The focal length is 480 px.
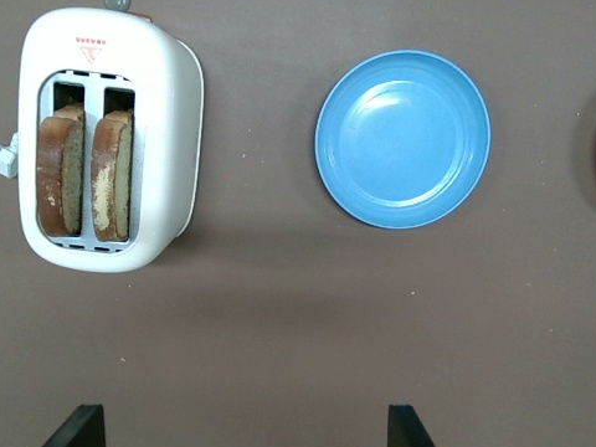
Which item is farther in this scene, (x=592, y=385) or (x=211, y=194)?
(x=592, y=385)

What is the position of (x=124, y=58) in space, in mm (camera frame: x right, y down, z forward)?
(-139, -132, 381)

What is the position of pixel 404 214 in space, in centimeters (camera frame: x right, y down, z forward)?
(12.4, -1.1, 57.1)

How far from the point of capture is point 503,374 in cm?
63.8

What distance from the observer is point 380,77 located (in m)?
0.539

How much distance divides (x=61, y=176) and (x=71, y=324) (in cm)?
30.0

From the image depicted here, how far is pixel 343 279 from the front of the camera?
599mm

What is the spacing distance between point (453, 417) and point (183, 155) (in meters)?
0.496

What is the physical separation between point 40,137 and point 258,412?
1.453 ft

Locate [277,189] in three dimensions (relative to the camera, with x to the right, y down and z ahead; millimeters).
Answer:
(-25, -40, 571)

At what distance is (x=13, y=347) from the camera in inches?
23.33

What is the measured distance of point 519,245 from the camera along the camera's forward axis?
0.603 m

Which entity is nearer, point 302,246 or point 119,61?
point 119,61

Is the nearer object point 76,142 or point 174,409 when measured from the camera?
point 76,142

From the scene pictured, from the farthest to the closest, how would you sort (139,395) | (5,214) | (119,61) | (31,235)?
(139,395) → (5,214) → (31,235) → (119,61)

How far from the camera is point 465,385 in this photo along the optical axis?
638mm

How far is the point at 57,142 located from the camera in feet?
1.166

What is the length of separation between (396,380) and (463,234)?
0.209m

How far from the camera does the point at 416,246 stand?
59.6 cm

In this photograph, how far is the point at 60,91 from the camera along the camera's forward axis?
0.395m

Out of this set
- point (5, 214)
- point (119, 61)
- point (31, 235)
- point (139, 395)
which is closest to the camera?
point (119, 61)

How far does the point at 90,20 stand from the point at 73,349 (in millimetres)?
411

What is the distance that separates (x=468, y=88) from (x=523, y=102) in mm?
79
